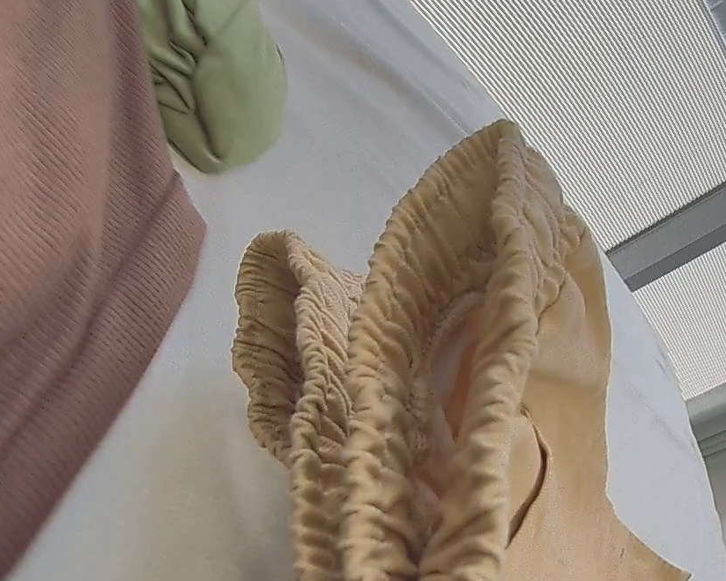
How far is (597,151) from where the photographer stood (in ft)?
3.937

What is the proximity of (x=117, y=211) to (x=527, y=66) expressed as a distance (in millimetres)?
1212

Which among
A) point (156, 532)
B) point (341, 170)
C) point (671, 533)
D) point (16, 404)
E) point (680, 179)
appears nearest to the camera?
point (16, 404)

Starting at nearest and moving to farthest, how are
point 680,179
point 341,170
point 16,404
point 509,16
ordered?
point 16,404 < point 341,170 < point 509,16 < point 680,179

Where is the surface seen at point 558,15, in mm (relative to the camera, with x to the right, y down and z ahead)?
(476, -688, 990)

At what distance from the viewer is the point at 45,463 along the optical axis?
0.305 ft

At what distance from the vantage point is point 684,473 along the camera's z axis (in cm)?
68.6

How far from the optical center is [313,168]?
0.257 meters

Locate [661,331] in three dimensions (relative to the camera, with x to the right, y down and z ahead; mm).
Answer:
(1042, 134, 1416)

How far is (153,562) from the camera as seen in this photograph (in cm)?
10.4

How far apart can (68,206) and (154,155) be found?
0.181ft

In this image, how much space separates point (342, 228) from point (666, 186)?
1.383 meters

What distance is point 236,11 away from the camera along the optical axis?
0.194 metres

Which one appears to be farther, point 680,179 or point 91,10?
point 680,179

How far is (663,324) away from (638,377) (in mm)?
914

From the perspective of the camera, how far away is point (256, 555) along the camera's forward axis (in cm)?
12.6

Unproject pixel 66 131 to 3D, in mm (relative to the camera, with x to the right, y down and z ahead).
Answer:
(-82, -45, 111)

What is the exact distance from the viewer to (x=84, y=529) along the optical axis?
9.6cm

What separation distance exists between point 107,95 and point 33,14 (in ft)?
0.119

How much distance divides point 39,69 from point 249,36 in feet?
0.375

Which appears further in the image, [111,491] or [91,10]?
[91,10]

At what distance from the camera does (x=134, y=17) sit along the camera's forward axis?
158 millimetres

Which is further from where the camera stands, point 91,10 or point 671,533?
point 671,533
